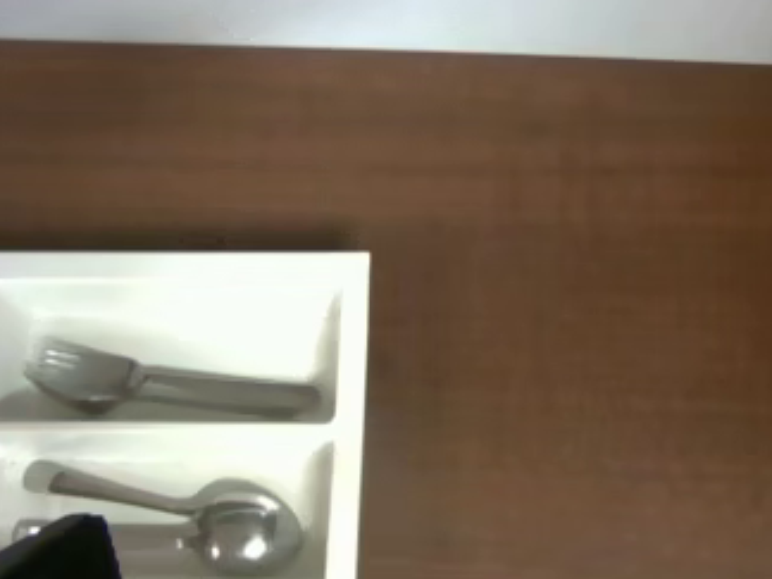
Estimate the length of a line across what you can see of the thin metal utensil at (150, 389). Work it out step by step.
True size ≈ 18.9 cm
Endpoints: (27, 367), (294, 416)
Size in the image = √((294 - 27)² + (416 - 367)²) = 271 px
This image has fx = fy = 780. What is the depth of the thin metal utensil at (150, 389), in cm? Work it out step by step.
Depth = focal length · true size / size in the image = 780 · 18.9 / 271 = 54.4 cm
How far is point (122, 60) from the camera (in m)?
0.641
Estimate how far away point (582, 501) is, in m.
0.517
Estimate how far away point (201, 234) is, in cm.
58.6
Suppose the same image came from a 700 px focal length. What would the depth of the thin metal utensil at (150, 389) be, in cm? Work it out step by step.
Depth = focal length · true size / size in the image = 700 · 18.9 / 271 = 48.8 cm
